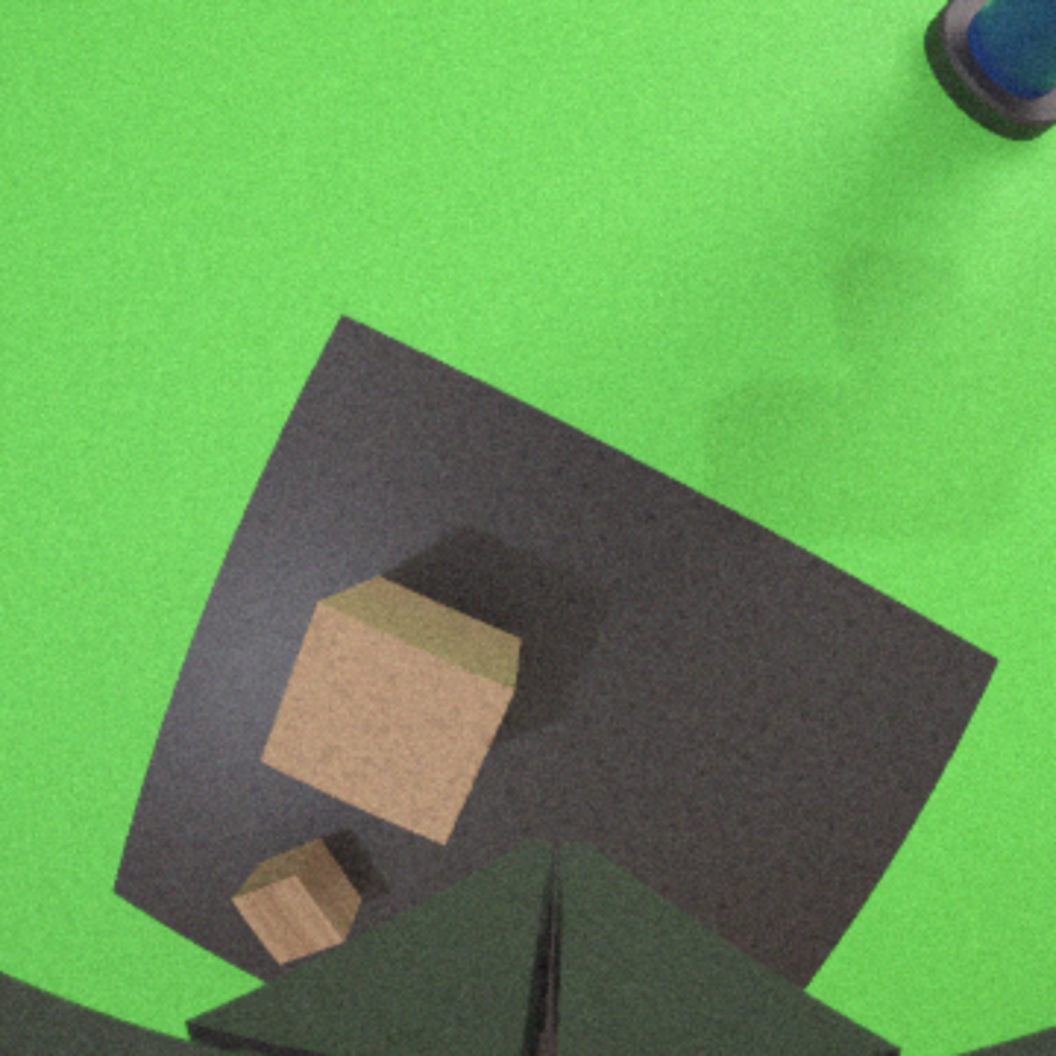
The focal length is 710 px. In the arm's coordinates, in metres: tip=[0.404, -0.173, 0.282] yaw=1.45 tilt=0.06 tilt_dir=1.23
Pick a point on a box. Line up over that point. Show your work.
Box: pixel (394, 705)
Going straight down, the gripper lands at: (543, 643)
Gap right in the image ≈ -0.045 m
Gap up in the image ≈ -0.004 m
Image right, in the arm's axes = (cos(yaw), sin(yaw)) = (cos(1.45), sin(1.45)) = (0.121, 0.993)
Image up, in the arm's axes = (-sin(yaw), cos(yaw)) = (-0.993, 0.121)
Move = gap right × image right + gap up × image up = -0.045 × (0.121, 0.993) + (-0.004) × (-0.993, 0.121) = (-0.001, -0.045) m
New position = tip + move = (0.404, -0.173) + (-0.001, -0.045) = (0.403, -0.218) m
Length of the move = √((-0.001)² + (-0.045)²) = 0.045 m
Already lined up (within 0.02 m)? 0.045 ≥ 0.02, so no
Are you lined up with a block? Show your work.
Block: pixel (297, 902)
Going straight down, the gripper lands at: (543, 643)
Gap right in the image ≈ -0.100 m
Gap up in the image ≈ -0.108 m
Image right, in the arm's axes = (cos(yaw), sin(yaw)) = (cos(1.45), sin(1.45)) = (0.121, 0.993)
Image up, in the arm's axes = (-sin(yaw), cos(yaw)) = (-0.993, 0.121)
Move = gap right × image right + gap up × image up = -0.100 × (0.121, 0.993) + (-0.108) × (-0.993, 0.121) = (0.095, -0.112) m
New position = tip + move = (0.404, -0.173) + (0.095, -0.112) = (0.499, -0.285) m
Length of the move = √(0.095² + (-0.112)²) = 0.147 m
Lined up (within 0.02 m)? 0.147 ≥ 0.02, so no
